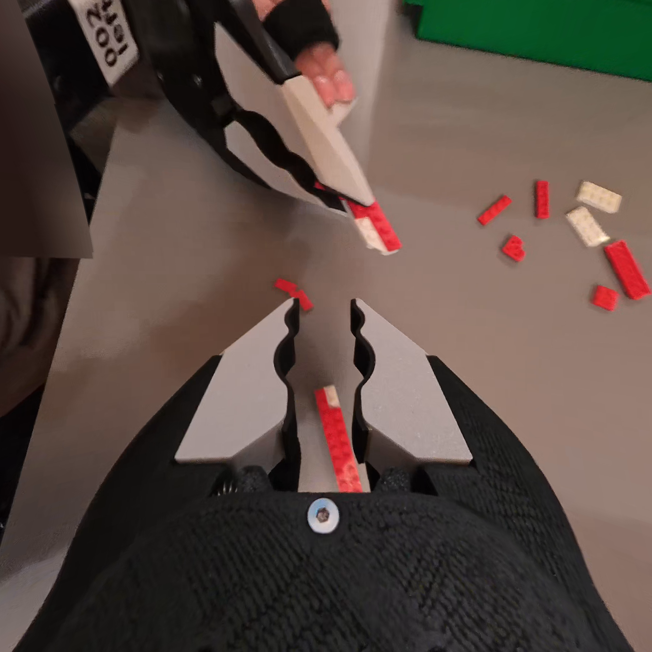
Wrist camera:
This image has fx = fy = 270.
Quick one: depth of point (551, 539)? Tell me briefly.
Estimated at 5.0 centimetres.
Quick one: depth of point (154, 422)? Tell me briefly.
Estimated at 7.2 centimetres.
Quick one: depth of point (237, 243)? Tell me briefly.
Estimated at 22.1 centimetres.
